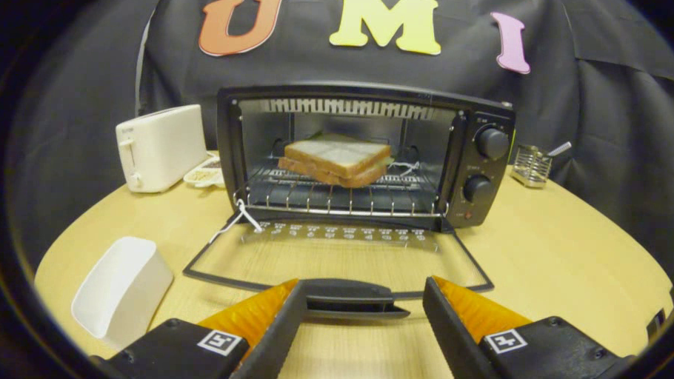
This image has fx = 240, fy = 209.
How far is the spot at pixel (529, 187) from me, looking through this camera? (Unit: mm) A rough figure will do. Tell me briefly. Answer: It's about 443 mm away.
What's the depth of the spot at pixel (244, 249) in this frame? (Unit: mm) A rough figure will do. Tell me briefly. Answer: Looks like 257 mm.
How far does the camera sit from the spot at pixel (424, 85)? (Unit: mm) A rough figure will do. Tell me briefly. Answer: The camera is 625 mm from the spot at pixel (424, 85).
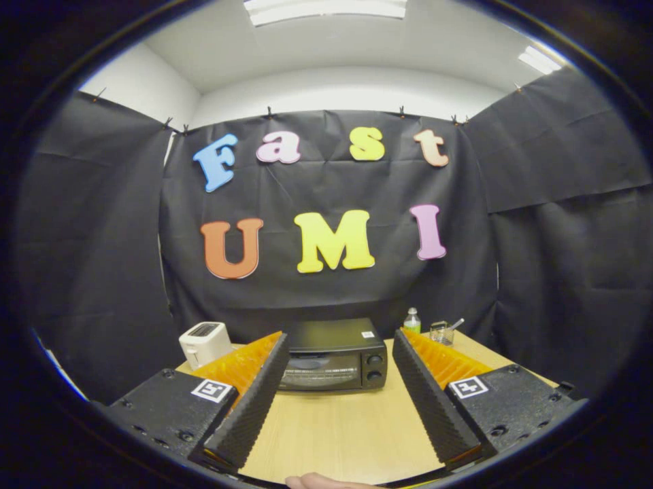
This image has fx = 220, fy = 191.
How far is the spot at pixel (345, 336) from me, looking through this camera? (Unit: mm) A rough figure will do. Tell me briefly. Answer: It's about 555 mm away.
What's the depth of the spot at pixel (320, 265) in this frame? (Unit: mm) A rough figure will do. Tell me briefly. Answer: Looks like 995 mm.
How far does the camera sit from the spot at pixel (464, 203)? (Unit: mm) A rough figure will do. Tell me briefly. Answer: The camera is 1032 mm from the spot at pixel (464, 203).
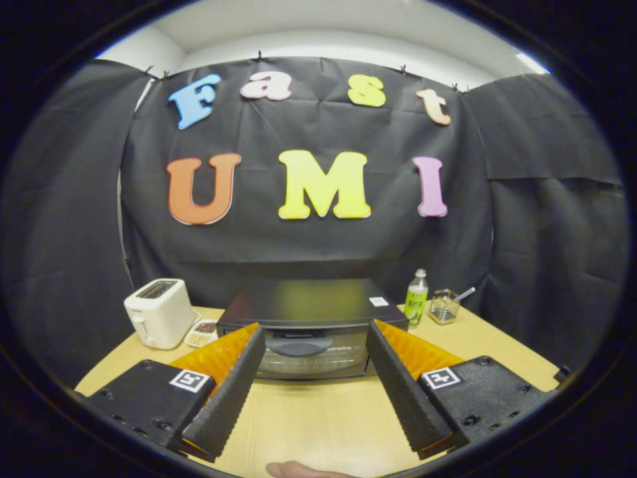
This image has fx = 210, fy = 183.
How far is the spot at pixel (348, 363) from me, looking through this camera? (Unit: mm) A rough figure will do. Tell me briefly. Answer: It's about 339 mm away.
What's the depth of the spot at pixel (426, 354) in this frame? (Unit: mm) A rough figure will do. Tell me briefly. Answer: Looks like 88 mm.
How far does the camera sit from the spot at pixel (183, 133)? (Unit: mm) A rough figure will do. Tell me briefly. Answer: The camera is 717 mm from the spot at pixel (183, 133).
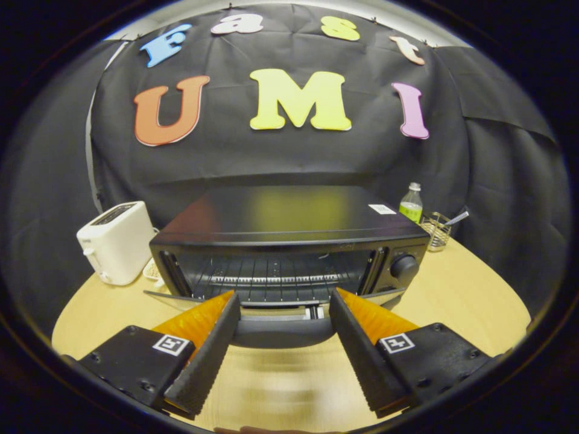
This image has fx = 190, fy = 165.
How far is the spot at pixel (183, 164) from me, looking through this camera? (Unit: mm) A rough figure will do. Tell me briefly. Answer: It's about 565 mm away.
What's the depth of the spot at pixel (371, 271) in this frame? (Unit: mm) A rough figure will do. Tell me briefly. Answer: Looks like 201 mm.
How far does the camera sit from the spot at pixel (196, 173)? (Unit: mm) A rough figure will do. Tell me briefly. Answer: The camera is 582 mm from the spot at pixel (196, 173).
